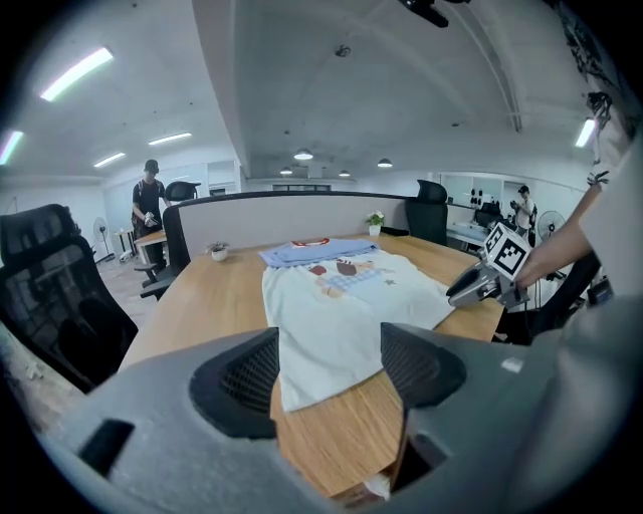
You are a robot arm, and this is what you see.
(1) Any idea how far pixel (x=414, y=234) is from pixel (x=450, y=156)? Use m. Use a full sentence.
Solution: Going straight from pixel (x=414, y=234) to pixel (x=450, y=156) covers 5.567 m.
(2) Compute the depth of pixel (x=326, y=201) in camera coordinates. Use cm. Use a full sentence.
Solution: Pixel (x=326, y=201) appears at a camera distance of 79.6 cm.
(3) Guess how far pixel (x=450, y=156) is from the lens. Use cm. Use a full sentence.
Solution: In this image, the depth of pixel (x=450, y=156) is roughly 379.1 cm.
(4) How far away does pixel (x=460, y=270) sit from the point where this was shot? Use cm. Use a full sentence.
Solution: Relative to the camera, pixel (x=460, y=270) sits at a depth of 44.7 cm.
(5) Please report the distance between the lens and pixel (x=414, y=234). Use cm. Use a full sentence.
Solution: In camera coordinates, pixel (x=414, y=234) has a depth of 100.3 cm.
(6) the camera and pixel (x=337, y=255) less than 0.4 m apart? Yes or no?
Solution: no
